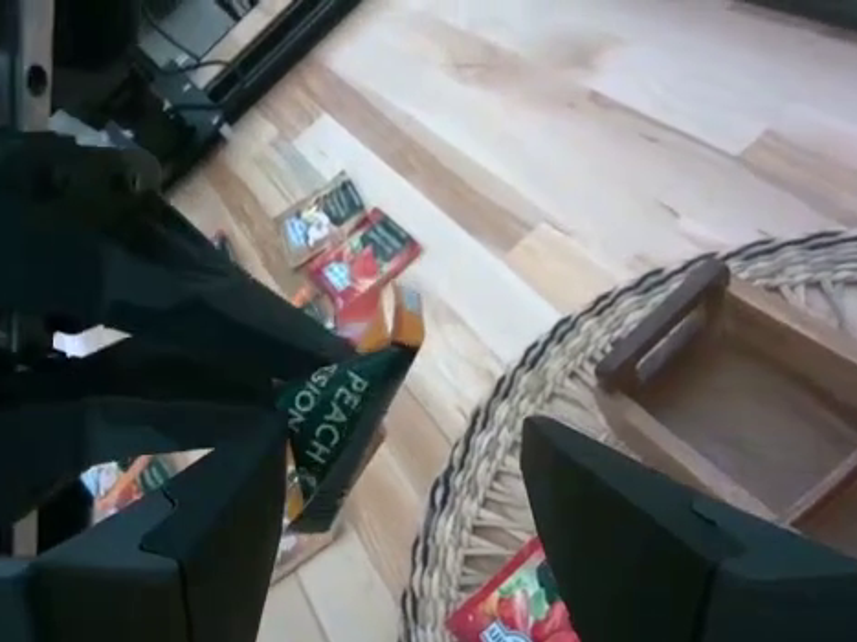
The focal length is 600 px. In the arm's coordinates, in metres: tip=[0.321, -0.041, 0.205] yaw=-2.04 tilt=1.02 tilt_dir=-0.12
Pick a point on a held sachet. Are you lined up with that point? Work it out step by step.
Held sachet: pixel (344, 426)
Spot straight below the gripper: (406, 434)
Offset right in the picture ≈ -0.009 m
Offset up in the picture ≈ 0.001 m
Picture right, in the arm's axes = (cos(yaw), sin(yaw)) = (cos(-2.04), sin(-2.04)) = (-0.452, -0.892)
Picture up, in the arm's axes = (-sin(yaw), cos(yaw)) = (0.892, -0.452)
Move = offset right × picture right + offset up × picture up = -0.009 × (-0.452, -0.892) + 0.001 × (0.892, -0.452) = (0.005, 0.008) m
Target = tip + move = (0.321, -0.041) + (0.005, 0.008) = (0.326, -0.033) m
Length of the move = √(0.005² + 0.008²) = 0.009 m
Lined up (within 0.02 m)? 0.009 < 0.02, so yes
